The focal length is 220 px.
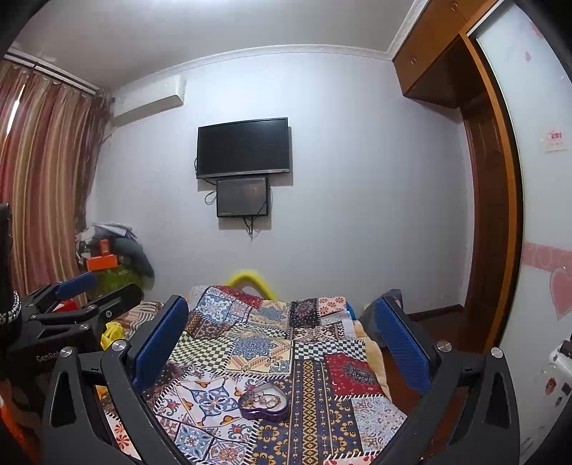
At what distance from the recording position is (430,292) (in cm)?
163.2

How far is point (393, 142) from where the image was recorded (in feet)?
5.03

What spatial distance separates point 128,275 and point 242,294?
1.22 metres

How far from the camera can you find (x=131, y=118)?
1.67 meters

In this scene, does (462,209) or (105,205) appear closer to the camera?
(462,209)

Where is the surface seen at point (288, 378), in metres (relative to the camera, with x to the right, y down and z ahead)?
(0.023, 0.340, 0.452)

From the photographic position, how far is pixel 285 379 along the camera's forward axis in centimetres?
45.0

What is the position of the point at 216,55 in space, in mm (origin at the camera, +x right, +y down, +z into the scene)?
(-604, -1764, 1549)

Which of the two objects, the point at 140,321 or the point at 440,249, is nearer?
the point at 140,321

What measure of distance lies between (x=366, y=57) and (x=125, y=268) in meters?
2.91

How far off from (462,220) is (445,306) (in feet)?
2.79

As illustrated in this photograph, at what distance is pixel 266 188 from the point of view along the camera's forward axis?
5.180ft

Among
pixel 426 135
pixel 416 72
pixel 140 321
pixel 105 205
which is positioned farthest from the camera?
pixel 105 205

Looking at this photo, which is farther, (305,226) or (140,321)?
(305,226)

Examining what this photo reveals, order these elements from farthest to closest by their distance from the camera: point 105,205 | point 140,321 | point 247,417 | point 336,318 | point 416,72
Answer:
1. point 105,205
2. point 416,72
3. point 140,321
4. point 336,318
5. point 247,417

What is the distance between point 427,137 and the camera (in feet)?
4.91

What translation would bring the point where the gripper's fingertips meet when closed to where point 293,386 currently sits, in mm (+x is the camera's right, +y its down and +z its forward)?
(33, 307, 294)

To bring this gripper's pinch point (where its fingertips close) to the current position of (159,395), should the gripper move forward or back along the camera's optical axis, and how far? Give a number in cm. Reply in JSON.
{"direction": "forward", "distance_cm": 18.9}

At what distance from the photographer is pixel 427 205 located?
61.34 inches

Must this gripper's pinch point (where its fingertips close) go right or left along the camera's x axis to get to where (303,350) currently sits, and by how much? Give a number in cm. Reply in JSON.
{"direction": "right", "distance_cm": 6.9}

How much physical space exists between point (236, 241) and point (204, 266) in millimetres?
358

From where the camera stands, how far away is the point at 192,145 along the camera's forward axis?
5.447 ft

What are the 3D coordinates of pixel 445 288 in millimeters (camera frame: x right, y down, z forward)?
(1583, 496, 1618)

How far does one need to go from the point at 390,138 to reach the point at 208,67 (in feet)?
5.84

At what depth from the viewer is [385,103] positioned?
1501mm

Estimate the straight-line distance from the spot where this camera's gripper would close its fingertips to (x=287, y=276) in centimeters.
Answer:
159.9

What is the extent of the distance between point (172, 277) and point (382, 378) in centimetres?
178.3
